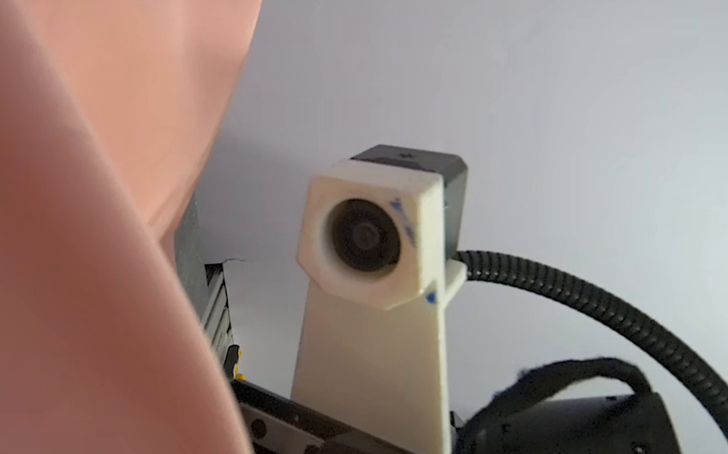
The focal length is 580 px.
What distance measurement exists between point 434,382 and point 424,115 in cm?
50.7

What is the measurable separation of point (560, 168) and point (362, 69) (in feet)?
0.752

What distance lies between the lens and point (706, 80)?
657 mm

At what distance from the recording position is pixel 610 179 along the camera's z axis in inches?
27.02

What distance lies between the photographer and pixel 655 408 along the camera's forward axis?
0.219m

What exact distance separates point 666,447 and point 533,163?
1.589 feet

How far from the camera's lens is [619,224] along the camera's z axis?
70.4 centimetres

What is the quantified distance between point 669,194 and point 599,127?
0.333 feet

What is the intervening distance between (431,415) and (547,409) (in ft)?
0.268

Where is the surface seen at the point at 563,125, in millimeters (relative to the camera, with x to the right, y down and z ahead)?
(191, -98, 662)

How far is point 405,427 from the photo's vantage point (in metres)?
0.171

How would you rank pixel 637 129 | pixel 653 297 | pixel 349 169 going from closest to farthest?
pixel 349 169 → pixel 637 129 → pixel 653 297

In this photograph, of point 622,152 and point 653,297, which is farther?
point 653,297

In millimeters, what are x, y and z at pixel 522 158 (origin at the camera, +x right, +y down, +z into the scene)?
(155, -68, 672)

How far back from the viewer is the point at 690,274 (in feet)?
2.393

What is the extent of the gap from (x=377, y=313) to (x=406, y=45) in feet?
1.637

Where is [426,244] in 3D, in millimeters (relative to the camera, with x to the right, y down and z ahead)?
(13, 4, 148)

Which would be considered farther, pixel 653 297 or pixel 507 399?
pixel 653 297

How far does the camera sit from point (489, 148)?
66.5 cm

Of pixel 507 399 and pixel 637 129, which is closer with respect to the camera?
pixel 507 399

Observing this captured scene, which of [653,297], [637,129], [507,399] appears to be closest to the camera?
[507,399]

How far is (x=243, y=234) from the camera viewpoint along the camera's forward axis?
67.8cm

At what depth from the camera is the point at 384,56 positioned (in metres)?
0.621
